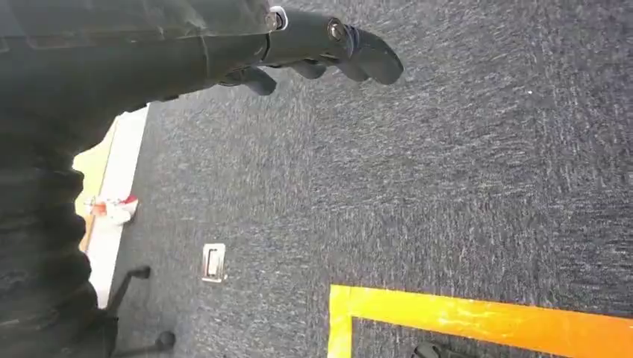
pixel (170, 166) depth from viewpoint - 1283mm
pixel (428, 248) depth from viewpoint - 558mm
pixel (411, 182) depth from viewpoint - 606mm
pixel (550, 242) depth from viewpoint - 444mm
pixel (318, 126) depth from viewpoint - 804mm
